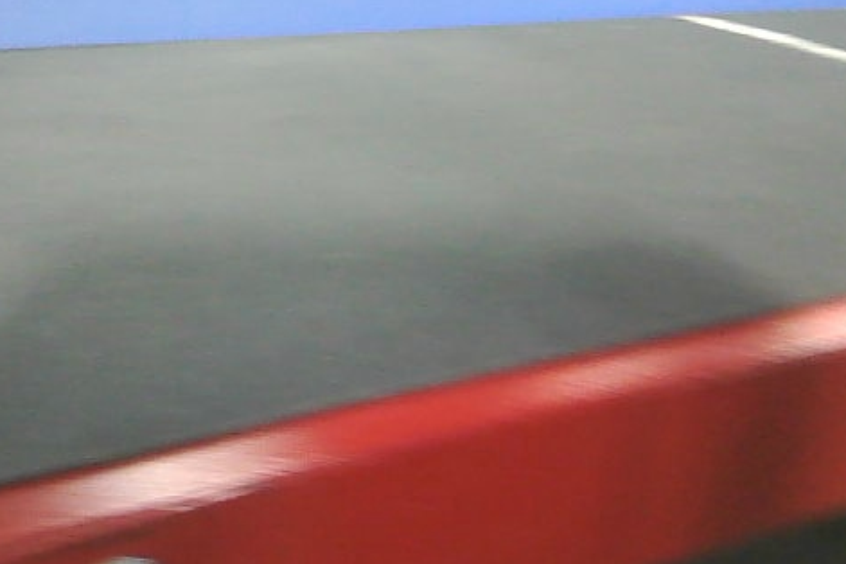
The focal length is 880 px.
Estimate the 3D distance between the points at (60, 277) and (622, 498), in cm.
29.8
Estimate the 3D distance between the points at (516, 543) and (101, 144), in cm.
48.2
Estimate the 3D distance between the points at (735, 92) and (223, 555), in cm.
67.1
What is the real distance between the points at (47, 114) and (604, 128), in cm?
48.1
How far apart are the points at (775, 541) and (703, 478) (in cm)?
111.6
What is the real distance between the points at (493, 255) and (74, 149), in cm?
37.7
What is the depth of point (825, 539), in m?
1.359
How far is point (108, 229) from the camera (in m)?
0.529
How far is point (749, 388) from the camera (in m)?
0.388
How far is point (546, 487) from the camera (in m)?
0.363
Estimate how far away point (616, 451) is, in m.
0.371
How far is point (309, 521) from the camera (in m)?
0.323
